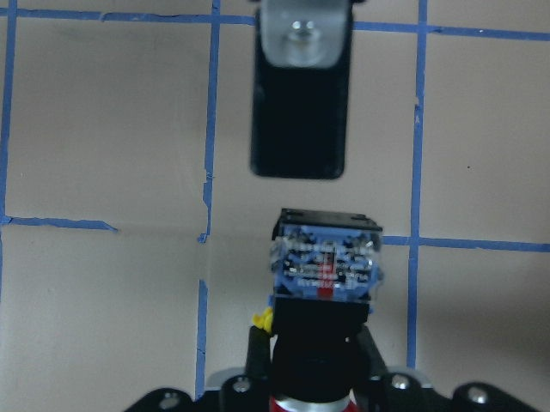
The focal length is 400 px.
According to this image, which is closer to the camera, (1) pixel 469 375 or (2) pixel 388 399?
(2) pixel 388 399

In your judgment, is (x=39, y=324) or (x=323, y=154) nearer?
(x=323, y=154)

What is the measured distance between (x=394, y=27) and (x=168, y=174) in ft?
1.029

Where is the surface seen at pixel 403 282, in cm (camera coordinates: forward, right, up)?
(45.6, 14.4, -8.6)

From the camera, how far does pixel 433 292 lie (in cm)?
45.6

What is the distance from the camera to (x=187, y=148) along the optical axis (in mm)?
461

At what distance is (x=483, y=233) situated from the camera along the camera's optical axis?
457mm

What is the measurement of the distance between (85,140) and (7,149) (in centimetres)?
9.3

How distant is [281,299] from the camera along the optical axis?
126 mm

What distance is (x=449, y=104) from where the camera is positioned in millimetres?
460

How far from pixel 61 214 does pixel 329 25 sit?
1.477 feet

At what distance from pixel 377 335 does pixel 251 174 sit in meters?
0.234

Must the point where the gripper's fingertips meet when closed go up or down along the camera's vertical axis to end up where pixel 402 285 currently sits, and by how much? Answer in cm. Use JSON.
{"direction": "down", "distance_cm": 3.2}

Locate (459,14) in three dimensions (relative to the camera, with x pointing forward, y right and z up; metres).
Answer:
(0.462, 0.212, 0.225)

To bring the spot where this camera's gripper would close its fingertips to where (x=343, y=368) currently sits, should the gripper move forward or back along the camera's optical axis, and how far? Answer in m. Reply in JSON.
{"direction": "back", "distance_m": 0.033}

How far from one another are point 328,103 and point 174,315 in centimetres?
40.4

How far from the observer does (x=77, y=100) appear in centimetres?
46.3

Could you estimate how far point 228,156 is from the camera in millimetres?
461

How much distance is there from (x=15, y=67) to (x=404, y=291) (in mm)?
522

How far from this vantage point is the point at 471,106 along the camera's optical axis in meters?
0.460

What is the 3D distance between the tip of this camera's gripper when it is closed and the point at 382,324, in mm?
324

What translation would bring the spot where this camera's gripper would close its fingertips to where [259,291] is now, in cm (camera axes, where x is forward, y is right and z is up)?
(29.7, -3.2, -3.9)

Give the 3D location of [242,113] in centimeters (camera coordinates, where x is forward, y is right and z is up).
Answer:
(46.2, -4.0, 10.9)

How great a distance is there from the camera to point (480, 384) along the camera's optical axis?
0.353 feet

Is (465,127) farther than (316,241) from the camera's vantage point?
Yes
